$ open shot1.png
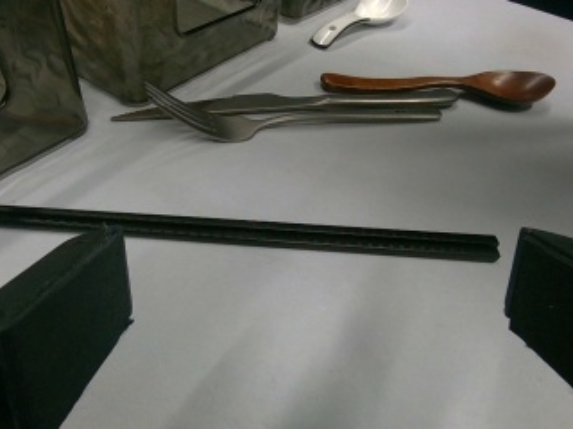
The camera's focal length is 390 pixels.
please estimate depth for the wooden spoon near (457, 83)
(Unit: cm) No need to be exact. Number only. 28
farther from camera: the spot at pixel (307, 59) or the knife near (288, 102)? spot at pixel (307, 59)
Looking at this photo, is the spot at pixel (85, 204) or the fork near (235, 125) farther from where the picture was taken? fork near (235, 125)
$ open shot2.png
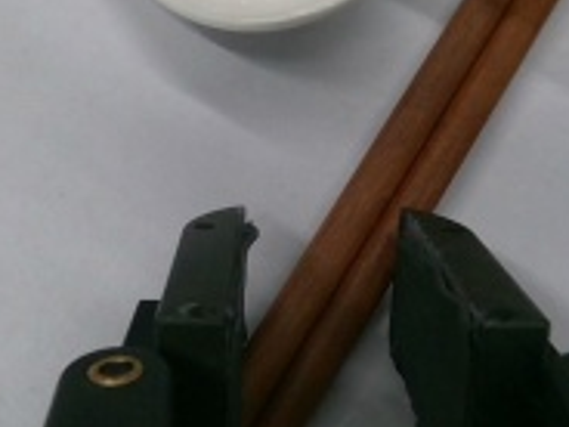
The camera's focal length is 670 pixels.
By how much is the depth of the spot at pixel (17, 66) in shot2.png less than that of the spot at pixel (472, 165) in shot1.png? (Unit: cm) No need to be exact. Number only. 11
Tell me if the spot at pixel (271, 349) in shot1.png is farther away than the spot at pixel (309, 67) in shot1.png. no
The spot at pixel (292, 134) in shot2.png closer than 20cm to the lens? yes
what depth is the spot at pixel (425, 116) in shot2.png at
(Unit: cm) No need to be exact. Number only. 12
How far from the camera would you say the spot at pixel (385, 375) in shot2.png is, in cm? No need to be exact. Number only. 11
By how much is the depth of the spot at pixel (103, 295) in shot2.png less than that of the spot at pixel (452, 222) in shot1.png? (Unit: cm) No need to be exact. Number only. 9
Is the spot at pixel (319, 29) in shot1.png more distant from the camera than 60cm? no
